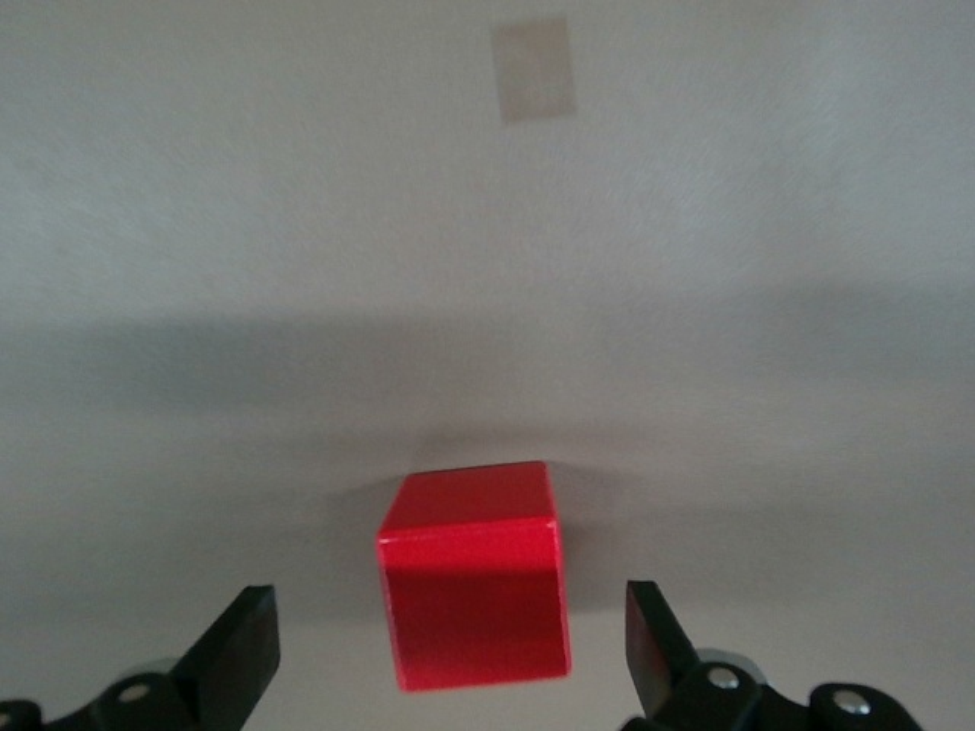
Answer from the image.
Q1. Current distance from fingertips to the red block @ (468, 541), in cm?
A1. About 1.8 cm

